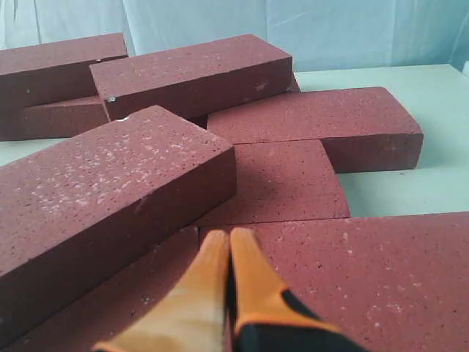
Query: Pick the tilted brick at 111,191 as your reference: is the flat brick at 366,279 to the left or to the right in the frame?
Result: right
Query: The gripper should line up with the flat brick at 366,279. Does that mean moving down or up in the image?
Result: down
